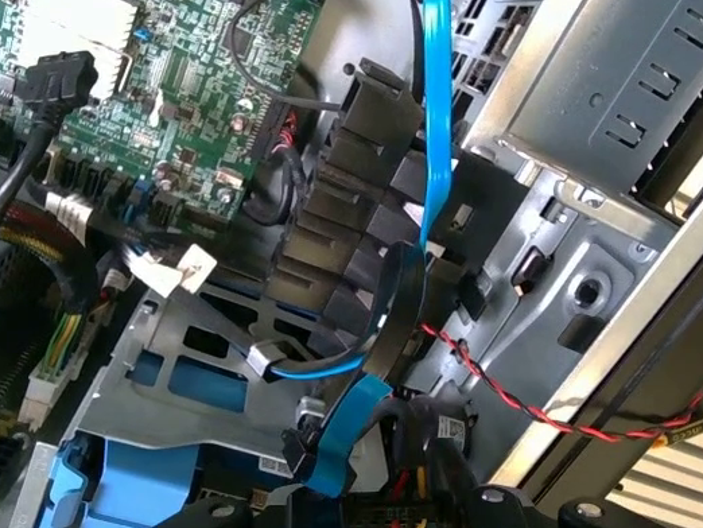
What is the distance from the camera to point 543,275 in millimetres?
196

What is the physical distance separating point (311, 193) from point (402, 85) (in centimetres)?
5.0

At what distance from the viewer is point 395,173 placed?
19.5cm

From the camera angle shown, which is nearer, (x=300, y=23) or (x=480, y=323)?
(x=480, y=323)

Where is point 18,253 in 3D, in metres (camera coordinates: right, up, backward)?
(-0.150, 0.005, -0.236)

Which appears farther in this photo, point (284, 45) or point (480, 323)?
point (284, 45)

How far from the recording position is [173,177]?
0.861 feet

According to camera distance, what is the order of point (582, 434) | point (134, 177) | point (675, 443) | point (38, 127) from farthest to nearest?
point (675, 443) → point (134, 177) → point (38, 127) → point (582, 434)

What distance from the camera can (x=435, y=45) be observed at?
0.145 meters

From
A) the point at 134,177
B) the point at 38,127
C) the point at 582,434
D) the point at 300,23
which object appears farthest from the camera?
the point at 134,177

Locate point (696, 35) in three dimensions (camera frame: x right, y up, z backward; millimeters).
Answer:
(116, 77, -175)

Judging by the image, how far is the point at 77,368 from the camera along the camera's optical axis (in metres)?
0.240

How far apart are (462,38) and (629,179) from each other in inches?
3.80

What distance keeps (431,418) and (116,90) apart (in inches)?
7.90

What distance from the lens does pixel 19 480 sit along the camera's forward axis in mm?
199

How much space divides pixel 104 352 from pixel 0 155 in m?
0.108

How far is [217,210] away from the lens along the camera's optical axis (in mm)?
274

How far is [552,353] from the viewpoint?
0.166m

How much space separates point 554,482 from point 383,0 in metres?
0.216

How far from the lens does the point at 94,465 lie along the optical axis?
6.45 inches

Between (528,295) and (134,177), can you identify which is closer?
(528,295)

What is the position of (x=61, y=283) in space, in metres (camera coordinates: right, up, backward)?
(-0.115, -0.008, -0.209)

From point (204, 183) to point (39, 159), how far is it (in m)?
0.091
